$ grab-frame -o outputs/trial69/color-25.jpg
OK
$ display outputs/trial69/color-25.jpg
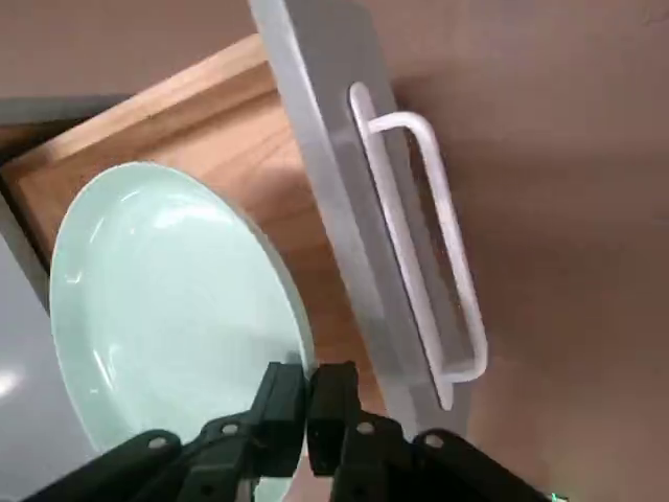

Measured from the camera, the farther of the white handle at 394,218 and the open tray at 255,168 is the open tray.
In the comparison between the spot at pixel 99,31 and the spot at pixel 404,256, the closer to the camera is the spot at pixel 404,256.
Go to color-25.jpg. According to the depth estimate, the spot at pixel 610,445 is 50 cm from the camera.
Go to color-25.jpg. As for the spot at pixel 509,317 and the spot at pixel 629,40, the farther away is the spot at pixel 509,317.
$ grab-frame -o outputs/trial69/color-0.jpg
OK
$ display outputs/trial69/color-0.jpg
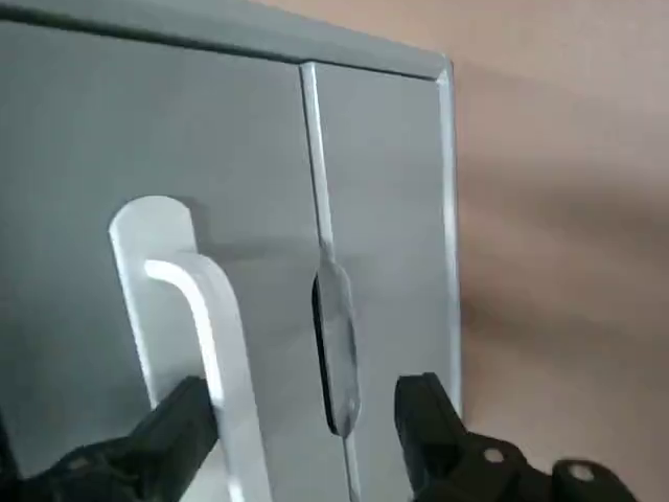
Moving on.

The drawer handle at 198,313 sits 13 cm from the camera.
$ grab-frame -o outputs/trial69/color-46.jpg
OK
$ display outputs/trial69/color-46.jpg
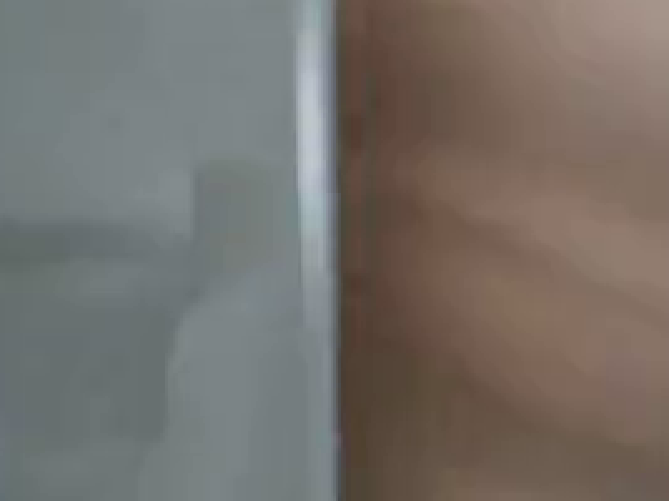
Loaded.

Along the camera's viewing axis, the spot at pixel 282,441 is 36 cm out.
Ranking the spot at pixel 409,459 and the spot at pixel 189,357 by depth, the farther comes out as the spot at pixel 409,459.
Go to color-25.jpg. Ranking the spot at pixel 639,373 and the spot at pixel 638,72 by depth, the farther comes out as the spot at pixel 639,373.
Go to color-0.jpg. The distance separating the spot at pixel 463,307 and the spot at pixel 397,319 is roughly 10 cm.
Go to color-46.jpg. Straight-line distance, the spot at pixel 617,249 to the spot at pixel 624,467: 7 cm.
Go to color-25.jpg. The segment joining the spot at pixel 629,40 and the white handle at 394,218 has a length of 32 cm.
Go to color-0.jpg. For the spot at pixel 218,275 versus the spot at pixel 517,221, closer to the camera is the spot at pixel 218,275.
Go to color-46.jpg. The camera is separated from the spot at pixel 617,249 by 32 cm.
